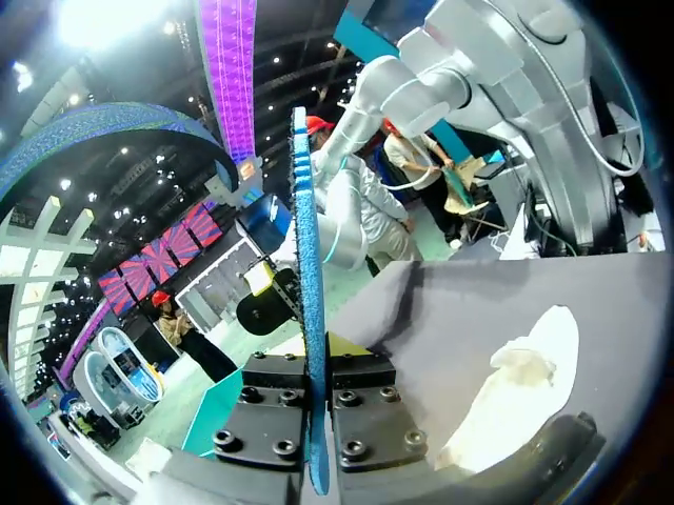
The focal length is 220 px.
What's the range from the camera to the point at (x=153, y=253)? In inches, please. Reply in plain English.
The point at (x=153, y=253) lies at roughly 205.2 inches from the camera.
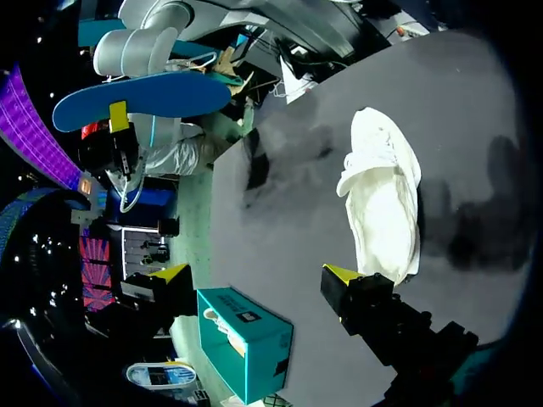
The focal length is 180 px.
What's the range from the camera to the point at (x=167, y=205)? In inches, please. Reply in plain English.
The point at (x=167, y=205) lies at roughly 211.1 inches from the camera.
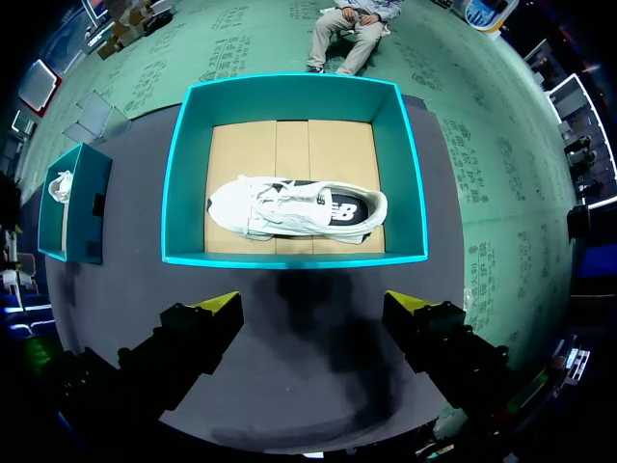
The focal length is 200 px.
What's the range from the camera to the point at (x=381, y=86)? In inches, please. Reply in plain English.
The point at (x=381, y=86) lies at roughly 11.3 inches from the camera.
